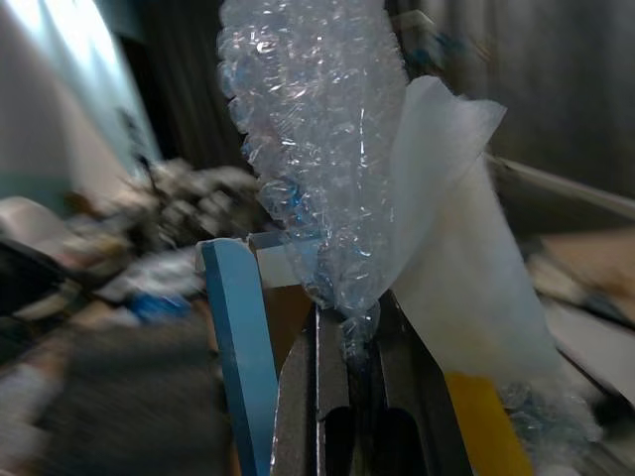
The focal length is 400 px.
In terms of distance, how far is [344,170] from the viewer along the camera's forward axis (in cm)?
9.5

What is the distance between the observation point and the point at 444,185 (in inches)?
4.14

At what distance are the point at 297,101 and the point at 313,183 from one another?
24mm

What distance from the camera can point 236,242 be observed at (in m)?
0.118

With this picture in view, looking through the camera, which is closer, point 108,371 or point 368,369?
point 368,369

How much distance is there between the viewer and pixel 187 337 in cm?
36.7

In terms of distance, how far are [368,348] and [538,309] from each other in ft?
0.250

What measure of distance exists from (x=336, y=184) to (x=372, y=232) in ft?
0.046

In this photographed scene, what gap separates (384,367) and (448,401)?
0.012 m

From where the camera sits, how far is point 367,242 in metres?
0.088

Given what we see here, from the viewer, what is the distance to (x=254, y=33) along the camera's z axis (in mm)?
116

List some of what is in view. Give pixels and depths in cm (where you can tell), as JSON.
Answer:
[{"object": "white sheet", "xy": [446, 228]}, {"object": "bubble wrap", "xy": [317, 149], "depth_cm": 9.7}]

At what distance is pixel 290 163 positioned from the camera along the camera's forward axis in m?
0.098

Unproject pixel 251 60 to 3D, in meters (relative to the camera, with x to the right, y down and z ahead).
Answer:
(-0.018, -0.047, 0.112)

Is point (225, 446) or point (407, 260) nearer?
point (407, 260)

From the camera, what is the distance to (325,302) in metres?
0.084

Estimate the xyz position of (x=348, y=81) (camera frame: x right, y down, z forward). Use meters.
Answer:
(0.009, -0.038, 0.103)

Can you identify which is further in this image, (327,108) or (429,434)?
(327,108)
